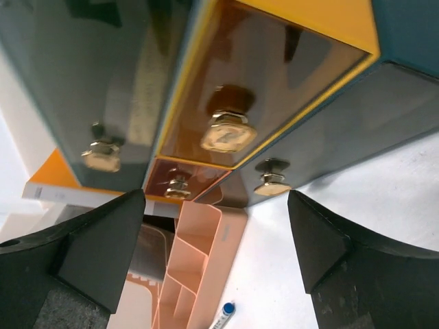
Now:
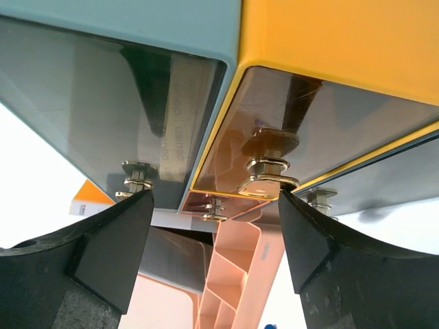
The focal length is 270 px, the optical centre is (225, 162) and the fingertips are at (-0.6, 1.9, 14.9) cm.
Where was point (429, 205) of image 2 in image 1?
[363, 168]
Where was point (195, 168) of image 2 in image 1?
[162, 128]
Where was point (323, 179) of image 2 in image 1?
[276, 138]
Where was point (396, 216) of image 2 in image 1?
[340, 183]
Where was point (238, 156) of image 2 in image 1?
[203, 112]
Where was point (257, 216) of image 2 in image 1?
[219, 199]
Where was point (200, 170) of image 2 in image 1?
[168, 130]
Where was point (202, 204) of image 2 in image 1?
[166, 181]
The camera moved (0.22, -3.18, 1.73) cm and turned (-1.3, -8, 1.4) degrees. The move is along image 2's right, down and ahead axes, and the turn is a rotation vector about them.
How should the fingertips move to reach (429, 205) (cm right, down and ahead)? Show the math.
Match in image 1: (363, 168)
Lens distortion: small
Without the rotation = (363, 168) rotated by (1.3, 8, -1.4) degrees = (415, 158)
Disparity in y = 158 − 205 = -47 px
Pixels from centre = 158 − 162 = -4 px
Depth = (focal length × move down − pixels from centre × move ahead) / disparity = (270 × (-3.18) − (-4) × 1.73) / (-47) = (-858.6 − (-6.92)) / (-47) = -851.68 / (-47) = 18.1 cm
Right of the camera = (x − centre x) × depth / focal length = (429 − 225) × 18.1 / 270 = 13.7 cm
Down from the camera = (y − centre y) × depth / focal length = (205 − 162) × 18.1 / 270 = 2.9 cm
Offset = (right, down, depth) − fingertips = (13.7, 2.9, 18.1) − (-0.6, 1.9, 14.9) = (14.3, 1.0, 3.2) cm
Between the fingers? no
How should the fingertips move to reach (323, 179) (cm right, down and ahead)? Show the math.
Match in image 1: (276, 138)
Lens distortion: small
Without the rotation = (276, 138) rotated by (1.3, 8, -1.4) degrees = (316, 129)
Disparity in y = 129 − 179 = -50 px
Pixels from centre = 129 − 162 = -33 px
Depth = (focal length × move down − pixels from centre × move ahead) / disparity = (270 × (-3.18) − (-33) × 1.73) / (-50) = (-858.6 − (-57.09)) / (-50) = -801.51 / (-50) = 16.0 cm
Right of the camera = (x − centre x) × depth / focal length = (323 − 225) × 16.0 / 270 = 5.8 cm
Down from the camera = (y − centre y) × depth / focal length = (179 − 162) × 16.0 / 270 = 1.0 cm
Offset = (right, down, depth) − fingertips = (5.8, 1.0, 16.0) − (-0.6, 1.9, 14.9) = (6.4, -0.9, 1.1) cm
Between the fingers? no
